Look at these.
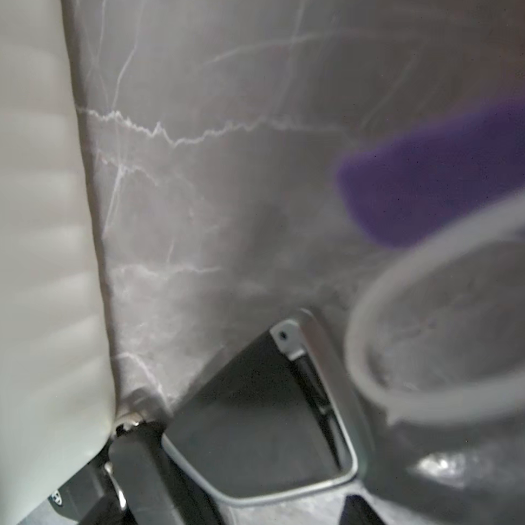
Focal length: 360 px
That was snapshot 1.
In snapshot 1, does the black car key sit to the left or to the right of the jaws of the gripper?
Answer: Left.
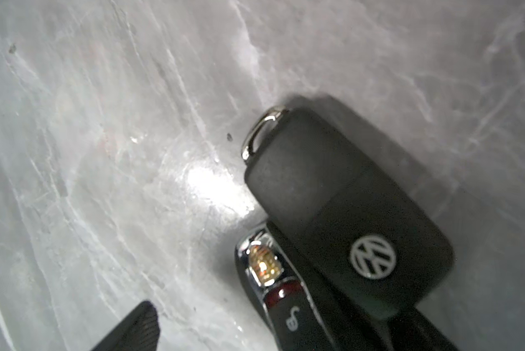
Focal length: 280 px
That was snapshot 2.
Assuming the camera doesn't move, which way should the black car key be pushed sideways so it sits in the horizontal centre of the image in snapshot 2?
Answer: Left.
